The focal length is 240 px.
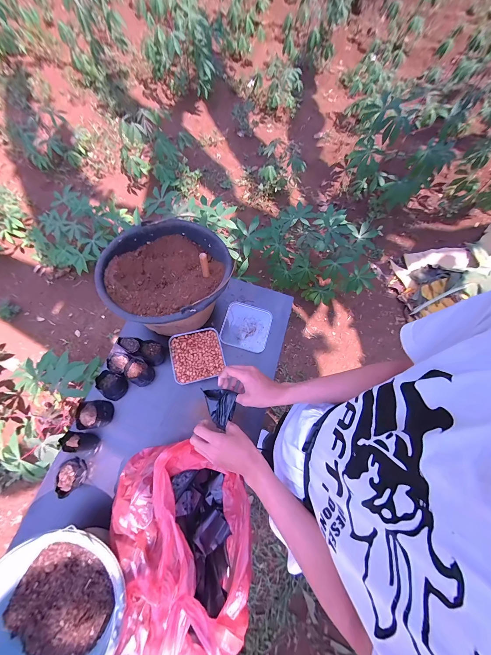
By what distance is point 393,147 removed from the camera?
2165mm

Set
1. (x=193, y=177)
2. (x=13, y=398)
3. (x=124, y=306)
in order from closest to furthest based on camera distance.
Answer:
(x=124, y=306) → (x=13, y=398) → (x=193, y=177)

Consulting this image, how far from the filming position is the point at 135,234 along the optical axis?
0.635 m

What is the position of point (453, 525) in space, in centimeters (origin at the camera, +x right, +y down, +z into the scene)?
(15.7, 15.0, 18.4)

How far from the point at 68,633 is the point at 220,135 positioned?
2731 mm

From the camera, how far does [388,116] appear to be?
1.677 meters

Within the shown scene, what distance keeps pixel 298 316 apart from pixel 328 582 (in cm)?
139.7

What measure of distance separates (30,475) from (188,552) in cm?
89.4

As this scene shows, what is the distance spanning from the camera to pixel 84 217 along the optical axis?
142.3 centimetres

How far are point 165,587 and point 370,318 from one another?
1766mm

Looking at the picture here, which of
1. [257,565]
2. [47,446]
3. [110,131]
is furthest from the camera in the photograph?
[110,131]

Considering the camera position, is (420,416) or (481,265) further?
(481,265)

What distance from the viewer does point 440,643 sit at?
168 mm

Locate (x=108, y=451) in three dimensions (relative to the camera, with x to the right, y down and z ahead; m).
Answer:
(-0.367, 0.333, 0.652)

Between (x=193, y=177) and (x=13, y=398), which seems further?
(x=193, y=177)

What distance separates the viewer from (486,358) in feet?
0.703

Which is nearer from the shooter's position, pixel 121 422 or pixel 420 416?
pixel 420 416

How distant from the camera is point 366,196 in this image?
2.052 meters

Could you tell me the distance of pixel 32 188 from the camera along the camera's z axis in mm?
1795

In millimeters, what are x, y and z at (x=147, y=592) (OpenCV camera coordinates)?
(-184, 494, 454)

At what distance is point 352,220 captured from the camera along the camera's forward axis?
6.734ft

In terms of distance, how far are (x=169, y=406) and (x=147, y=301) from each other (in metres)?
0.307

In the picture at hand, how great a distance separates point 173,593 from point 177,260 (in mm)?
717
